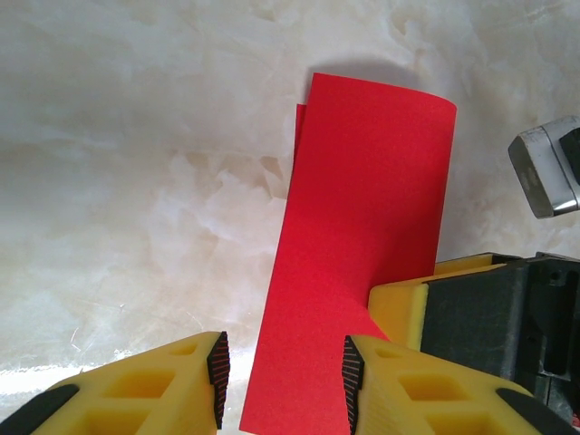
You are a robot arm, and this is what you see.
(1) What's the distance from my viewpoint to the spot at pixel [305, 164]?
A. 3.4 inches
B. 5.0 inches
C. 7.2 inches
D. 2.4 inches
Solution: C
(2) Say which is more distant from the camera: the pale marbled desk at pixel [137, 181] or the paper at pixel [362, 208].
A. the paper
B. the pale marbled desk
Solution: A
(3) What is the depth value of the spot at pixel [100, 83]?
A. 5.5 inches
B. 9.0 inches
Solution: A
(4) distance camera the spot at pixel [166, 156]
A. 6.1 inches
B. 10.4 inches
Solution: A
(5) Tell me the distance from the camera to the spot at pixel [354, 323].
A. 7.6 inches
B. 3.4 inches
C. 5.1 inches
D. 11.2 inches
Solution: A
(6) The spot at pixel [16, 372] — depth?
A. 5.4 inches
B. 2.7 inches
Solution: A
